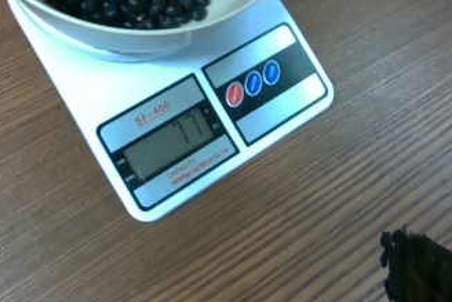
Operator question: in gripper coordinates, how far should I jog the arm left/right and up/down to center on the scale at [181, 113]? 5 mm to the left, then 55 mm down
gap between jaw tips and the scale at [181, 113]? 172 mm
